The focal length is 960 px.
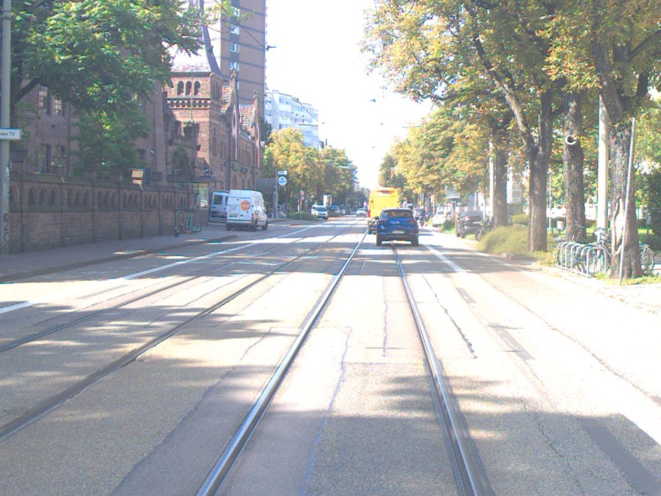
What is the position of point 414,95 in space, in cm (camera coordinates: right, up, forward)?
(343, 593, 3909)

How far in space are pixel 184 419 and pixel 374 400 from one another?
1545 millimetres

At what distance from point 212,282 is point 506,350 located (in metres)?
9.90

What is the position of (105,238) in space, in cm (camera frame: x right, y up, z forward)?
(-849, 37, 3729)

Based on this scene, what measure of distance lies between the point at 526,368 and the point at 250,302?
22.6 feet

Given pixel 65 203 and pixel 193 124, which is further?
pixel 193 124

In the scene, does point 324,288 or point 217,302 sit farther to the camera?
point 324,288

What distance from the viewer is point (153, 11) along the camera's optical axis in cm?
3442

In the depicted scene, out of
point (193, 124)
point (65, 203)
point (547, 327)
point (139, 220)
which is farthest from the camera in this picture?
point (193, 124)

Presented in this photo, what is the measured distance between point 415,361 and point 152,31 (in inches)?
1148

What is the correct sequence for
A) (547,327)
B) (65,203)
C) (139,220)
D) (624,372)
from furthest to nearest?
1. (139,220)
2. (65,203)
3. (547,327)
4. (624,372)

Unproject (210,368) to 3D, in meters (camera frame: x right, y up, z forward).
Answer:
(-1.11, -1.07, 9.15)

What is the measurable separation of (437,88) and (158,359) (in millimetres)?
35198

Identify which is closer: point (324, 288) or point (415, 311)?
point (415, 311)

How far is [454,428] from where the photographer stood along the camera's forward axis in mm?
6818

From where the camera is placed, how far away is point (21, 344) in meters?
10.7

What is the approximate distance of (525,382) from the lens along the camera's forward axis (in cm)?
850

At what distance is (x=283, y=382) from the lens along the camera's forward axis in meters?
8.65

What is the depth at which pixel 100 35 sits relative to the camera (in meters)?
35.3

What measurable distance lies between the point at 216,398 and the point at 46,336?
431 centimetres

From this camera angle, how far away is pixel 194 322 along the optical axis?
1272 cm

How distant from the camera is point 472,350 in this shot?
10300 mm

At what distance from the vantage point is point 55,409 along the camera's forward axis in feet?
24.2
